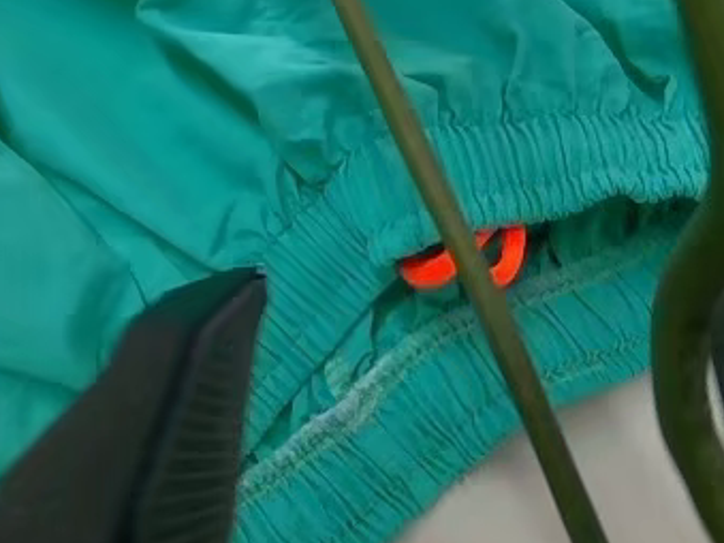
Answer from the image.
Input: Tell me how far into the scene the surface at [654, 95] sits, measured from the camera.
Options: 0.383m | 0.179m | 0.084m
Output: 0.179m
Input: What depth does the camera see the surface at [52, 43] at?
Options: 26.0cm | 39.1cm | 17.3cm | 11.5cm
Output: 17.3cm
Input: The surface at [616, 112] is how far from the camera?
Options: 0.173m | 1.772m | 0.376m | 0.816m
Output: 0.173m
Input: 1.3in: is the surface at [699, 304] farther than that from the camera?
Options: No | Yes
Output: Yes
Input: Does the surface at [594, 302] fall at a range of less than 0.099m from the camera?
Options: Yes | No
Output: No
